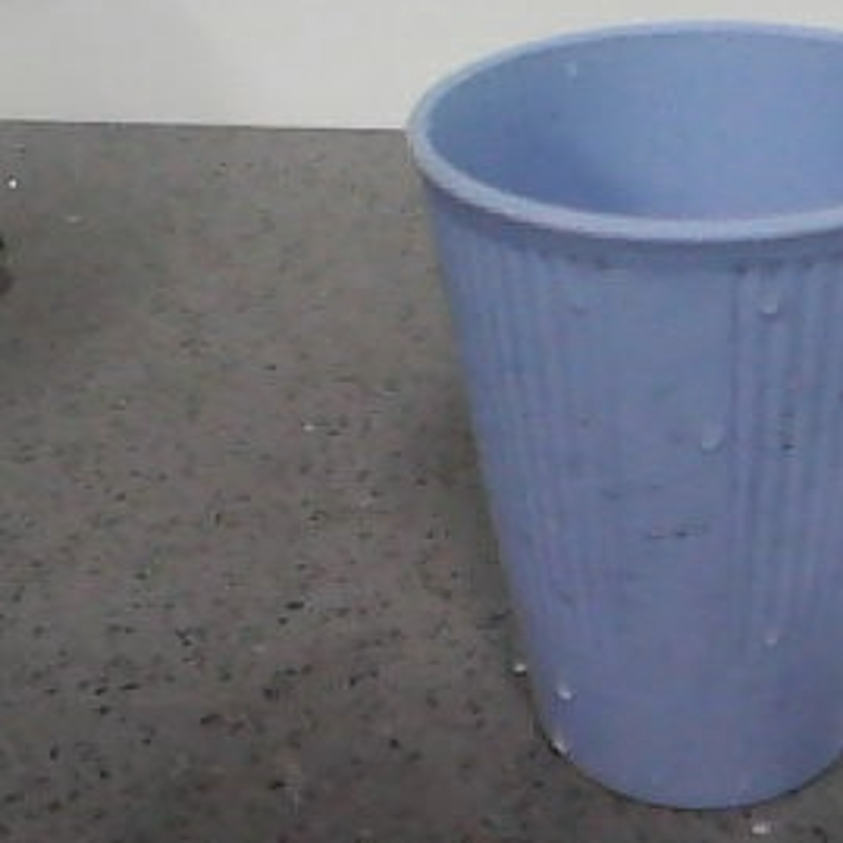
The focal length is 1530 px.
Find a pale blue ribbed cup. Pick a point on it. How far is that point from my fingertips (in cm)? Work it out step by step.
Where the fingertips would meet: pixel (572, 747), depth ~ 11.7 cm
Pale blue ribbed cup: pixel (700, 224), depth ~ 18.0 cm
Forward = object depth - fingertip depth = 18.0 - 11.7 = 6.3 cm
Right of the fingertips ~ 1.5 cm
Down from the fingertips ~ -4.4 cm
Straight-line distance = sqrt(forward**2 + right**2 + down**2) = sqrt(6.3**2 + 1.5**2 + (-4.4)**2) = 7.8 cm
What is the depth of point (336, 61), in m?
0.504
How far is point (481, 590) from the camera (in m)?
0.293
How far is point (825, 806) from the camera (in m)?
0.242
